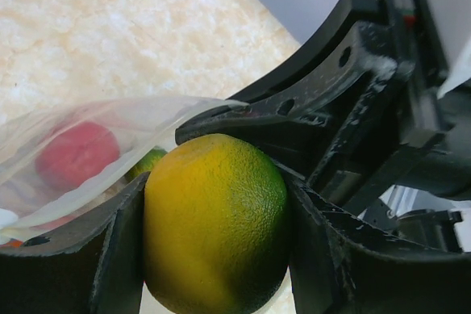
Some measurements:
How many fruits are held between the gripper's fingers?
The gripper is holding one fruit.
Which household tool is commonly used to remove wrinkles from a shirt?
A clothes iron is commonly used to remove wrinkles from a shirt.
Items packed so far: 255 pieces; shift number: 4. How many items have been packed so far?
So far, 255 pieces have been packed.
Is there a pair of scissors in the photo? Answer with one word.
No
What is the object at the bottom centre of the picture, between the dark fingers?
It is a round yellow and green fruit that looks like a citrus.
Is the separation between the yellow-green toy fruit @ [215, 226] and the tool tip below 8.2 centimetres?
yes
